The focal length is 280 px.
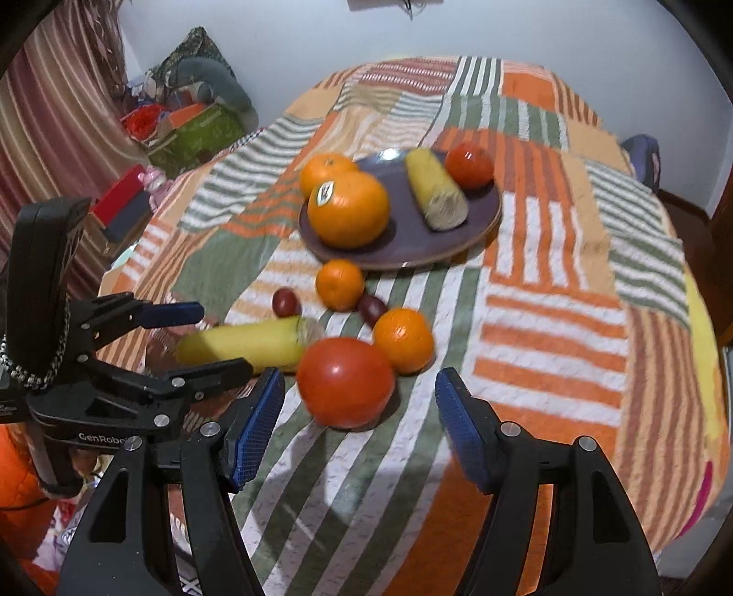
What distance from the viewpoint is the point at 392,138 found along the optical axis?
0.347 meters

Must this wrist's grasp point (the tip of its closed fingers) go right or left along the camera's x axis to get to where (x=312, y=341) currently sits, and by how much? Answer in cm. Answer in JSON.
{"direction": "left", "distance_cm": 2.8}

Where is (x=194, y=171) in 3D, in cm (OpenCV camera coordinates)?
(-27.2, -21.9, 37.5)

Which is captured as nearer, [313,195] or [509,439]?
[509,439]

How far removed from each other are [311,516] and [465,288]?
0.537ft

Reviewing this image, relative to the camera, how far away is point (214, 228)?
0.307 m

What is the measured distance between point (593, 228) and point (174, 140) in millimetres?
1648

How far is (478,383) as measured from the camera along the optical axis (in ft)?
0.478

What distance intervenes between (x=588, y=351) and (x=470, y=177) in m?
0.172

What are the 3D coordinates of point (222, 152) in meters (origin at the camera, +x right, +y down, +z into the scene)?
(-0.543, -0.605, 0.924)

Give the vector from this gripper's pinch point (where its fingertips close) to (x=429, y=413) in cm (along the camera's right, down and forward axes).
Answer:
(3.6, 2.1, 0.9)

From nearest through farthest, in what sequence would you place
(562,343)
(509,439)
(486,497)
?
(509,439) < (486,497) < (562,343)

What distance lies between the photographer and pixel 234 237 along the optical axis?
29.3 cm

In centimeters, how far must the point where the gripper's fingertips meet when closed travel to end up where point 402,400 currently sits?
3.3

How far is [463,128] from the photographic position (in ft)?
1.136

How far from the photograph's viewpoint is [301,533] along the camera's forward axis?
100mm

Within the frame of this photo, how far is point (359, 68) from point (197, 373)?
0.655m

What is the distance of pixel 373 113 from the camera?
376 mm

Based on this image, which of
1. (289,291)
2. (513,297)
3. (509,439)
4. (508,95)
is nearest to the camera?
(509,439)

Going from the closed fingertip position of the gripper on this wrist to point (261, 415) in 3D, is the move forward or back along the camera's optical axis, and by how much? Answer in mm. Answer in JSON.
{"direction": "back", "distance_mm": 42}

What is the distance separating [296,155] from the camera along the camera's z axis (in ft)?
1.272

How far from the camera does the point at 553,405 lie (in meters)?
0.127

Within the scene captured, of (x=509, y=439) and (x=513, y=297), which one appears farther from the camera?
(x=513, y=297)

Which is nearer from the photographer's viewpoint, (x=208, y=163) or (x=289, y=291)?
(x=289, y=291)

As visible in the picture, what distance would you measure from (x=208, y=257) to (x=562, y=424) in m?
0.343

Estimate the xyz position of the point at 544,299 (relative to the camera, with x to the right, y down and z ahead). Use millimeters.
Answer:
(128, -3, 164)

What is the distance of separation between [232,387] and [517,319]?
174mm
